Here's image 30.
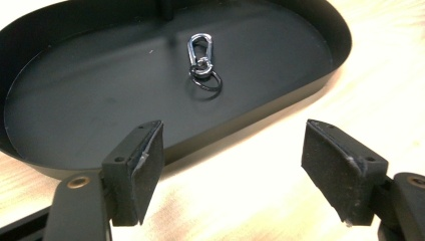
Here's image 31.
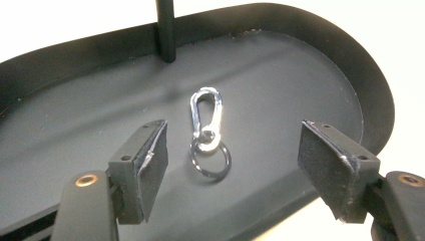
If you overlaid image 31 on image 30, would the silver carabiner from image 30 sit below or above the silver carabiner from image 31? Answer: Above
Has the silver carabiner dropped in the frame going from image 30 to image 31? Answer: Yes
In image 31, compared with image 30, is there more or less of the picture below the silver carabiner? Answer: Less
